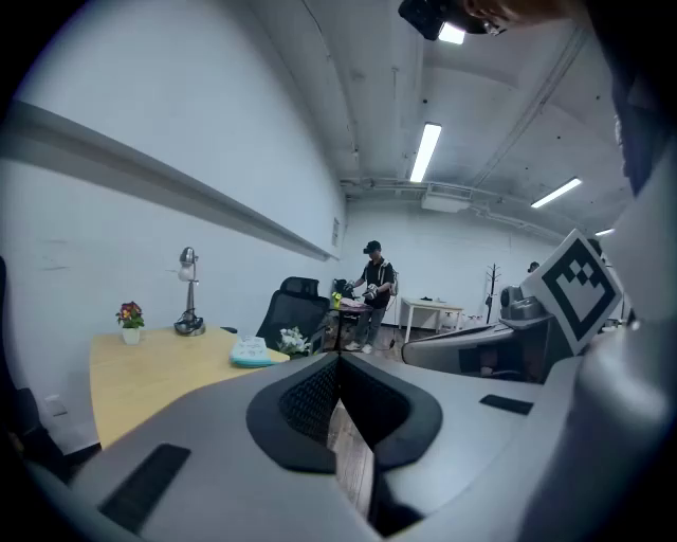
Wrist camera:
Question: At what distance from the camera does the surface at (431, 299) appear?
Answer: I'd estimate 3.41 metres.

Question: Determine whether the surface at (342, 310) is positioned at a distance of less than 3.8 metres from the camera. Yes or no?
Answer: yes

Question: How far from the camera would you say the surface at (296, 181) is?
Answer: The surface at (296, 181) sits about 1.64 metres away.

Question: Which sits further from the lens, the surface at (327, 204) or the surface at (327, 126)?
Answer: The farther one is the surface at (327, 204).

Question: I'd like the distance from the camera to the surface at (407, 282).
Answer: 3.56 metres.

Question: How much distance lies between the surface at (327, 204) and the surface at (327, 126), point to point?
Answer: I get 1.26 metres.

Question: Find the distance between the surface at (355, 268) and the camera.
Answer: 3.88 metres.

